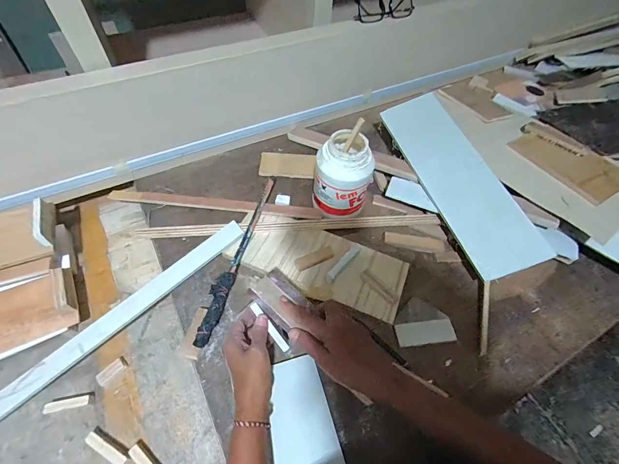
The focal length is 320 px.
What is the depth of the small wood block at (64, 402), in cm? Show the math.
Endpoints: (43, 409), (90, 398)
Physical size ~ 6.9 cm
Size in pixels = sqrt((90 - 43)**2 + (409 - 398)**2) = 48 px
Depth = focal length * physical size / size in pixels = 320 * 6.9 / 48 = 46.0 cm
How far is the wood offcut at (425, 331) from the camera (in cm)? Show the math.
Endpoints: (396, 336), (454, 329)
Physical size ~ 8.9 cm
Size in pixels = sqrt((454 - 396)**2 + (336 - 329)**2) = 58 px
Depth = focal length * physical size / size in pixels = 320 * 8.9 / 58 = 49.1 cm
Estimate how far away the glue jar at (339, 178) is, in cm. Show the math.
Endpoints: (344, 128), (344, 217)
Physical size ~ 15.3 cm
Size in pixels = 217 - 128 = 89 px
Depth = focal length * physical size / size in pixels = 320 * 15.3 / 89 = 55.0 cm
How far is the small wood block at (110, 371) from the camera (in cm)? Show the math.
Endpoints: (97, 383), (125, 359)
Physical size ~ 5.6 cm
Size in pixels = sqrt((125 - 97)**2 + (383 - 359)**2) = 37 px
Depth = focal length * physical size / size in pixels = 320 * 5.6 / 37 = 48.4 cm
